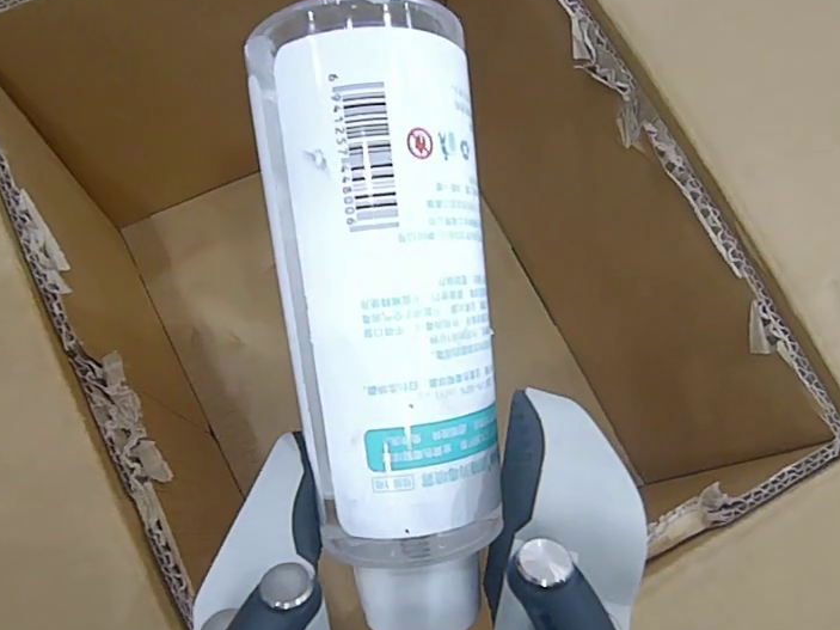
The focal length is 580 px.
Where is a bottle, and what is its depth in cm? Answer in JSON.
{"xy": [356, 81], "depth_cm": 9.1}
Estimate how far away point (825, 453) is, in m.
0.20
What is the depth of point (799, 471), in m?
0.20
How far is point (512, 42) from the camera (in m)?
0.28
